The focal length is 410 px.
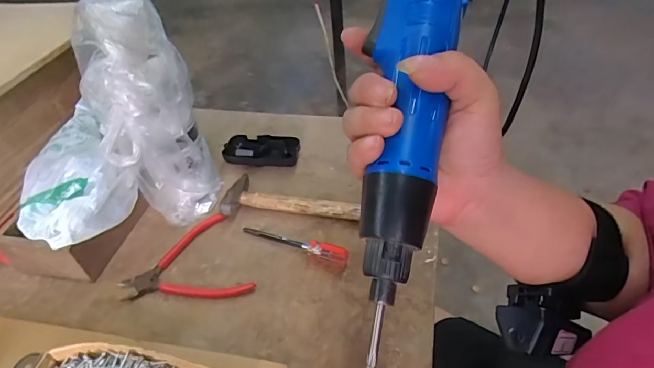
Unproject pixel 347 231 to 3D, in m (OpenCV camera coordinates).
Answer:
(0.025, 0.058, 0.505)

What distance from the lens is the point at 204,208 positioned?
54.3 cm

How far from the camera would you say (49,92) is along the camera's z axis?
20.13 inches

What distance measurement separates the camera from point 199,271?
480 millimetres

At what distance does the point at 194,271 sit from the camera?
48.2 cm

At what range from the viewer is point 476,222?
23.9cm

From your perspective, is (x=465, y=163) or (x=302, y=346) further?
(x=302, y=346)

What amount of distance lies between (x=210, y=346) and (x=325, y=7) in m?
1.90

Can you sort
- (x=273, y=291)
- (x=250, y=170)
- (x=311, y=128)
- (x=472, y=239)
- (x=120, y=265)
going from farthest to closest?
1. (x=311, y=128)
2. (x=250, y=170)
3. (x=120, y=265)
4. (x=273, y=291)
5. (x=472, y=239)

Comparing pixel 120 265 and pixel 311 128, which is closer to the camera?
pixel 120 265

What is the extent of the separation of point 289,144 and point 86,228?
0.931 ft

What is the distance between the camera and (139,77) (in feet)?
1.30

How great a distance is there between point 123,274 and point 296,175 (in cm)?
24.8

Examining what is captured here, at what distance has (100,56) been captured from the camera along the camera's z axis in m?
0.40

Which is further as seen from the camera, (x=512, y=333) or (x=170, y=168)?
(x=170, y=168)

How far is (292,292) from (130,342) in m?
0.17

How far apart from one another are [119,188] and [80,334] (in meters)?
0.16

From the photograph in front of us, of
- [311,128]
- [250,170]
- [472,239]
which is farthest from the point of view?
[311,128]

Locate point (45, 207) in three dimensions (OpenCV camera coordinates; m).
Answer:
(-0.304, 0.026, 0.448)

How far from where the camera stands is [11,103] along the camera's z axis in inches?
18.03

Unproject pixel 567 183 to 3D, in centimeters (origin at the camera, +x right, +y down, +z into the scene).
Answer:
(83.5, -0.3, 143.6)

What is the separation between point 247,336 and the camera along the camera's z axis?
416 mm

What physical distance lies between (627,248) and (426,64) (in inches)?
7.37
